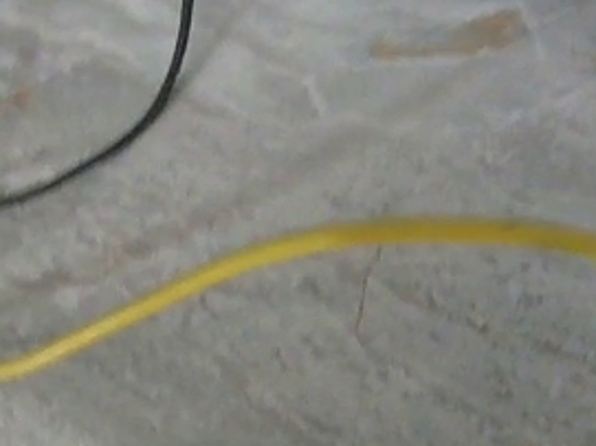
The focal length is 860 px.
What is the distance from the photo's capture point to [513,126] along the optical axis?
138mm

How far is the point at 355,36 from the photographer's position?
146 mm

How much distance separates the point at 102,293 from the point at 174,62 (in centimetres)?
4.3

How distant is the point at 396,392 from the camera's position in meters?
0.138

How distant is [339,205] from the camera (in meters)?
0.143

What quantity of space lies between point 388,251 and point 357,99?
0.026m

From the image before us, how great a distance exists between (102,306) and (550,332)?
75 millimetres

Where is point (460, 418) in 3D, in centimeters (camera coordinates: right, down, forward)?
(2.5, 3.1, 13.6)

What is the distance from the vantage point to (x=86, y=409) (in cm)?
15.0

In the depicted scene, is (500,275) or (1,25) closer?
(500,275)

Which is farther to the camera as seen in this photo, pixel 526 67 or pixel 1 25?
pixel 1 25

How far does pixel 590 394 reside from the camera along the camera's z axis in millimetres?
132

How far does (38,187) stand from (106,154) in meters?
0.015

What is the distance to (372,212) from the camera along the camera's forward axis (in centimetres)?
14.2

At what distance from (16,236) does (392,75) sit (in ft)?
0.241

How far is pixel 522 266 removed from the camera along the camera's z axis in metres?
0.136

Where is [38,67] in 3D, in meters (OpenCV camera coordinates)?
(-0.049, -0.029, 0.159)

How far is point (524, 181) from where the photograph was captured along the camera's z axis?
137mm

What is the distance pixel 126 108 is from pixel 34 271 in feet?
0.113

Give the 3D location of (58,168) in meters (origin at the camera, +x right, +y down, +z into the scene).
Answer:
(-0.044, -0.010, 0.156)
